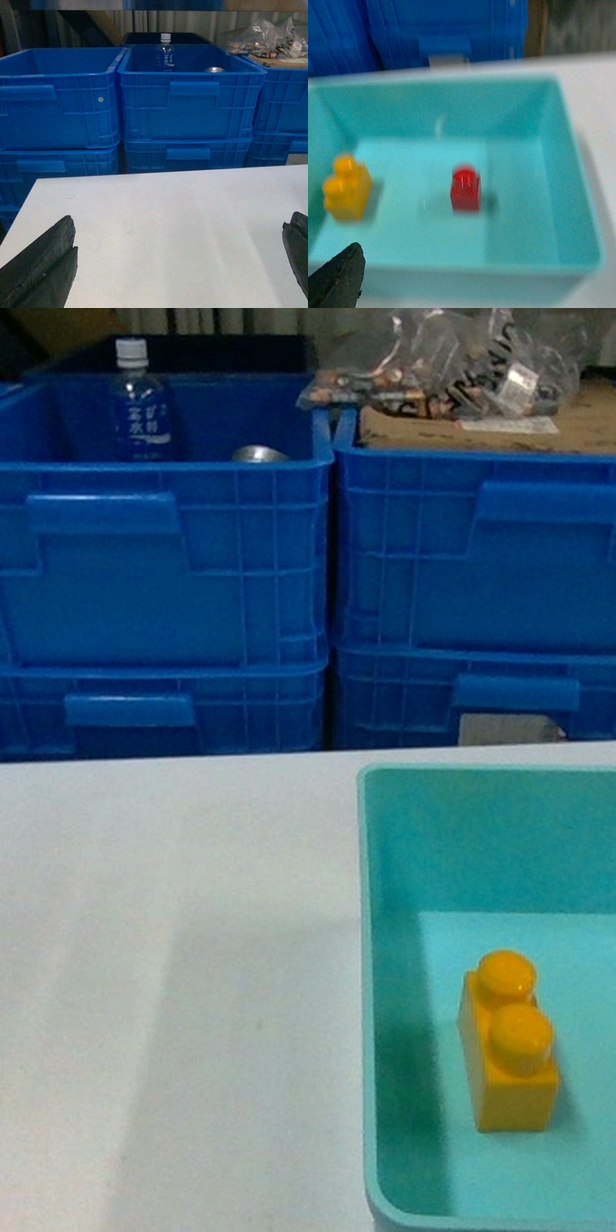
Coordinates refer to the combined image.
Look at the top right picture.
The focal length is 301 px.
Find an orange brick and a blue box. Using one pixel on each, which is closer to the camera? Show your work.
Orange brick: at (346, 190), depth ≈ 32.2 cm
Blue box: at (573, 160), depth ≈ 27.0 cm
Depths: 27.0 < 32.2
Answer: blue box
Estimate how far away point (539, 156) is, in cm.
37.4
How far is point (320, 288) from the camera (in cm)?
7.5
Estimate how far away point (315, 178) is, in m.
0.367
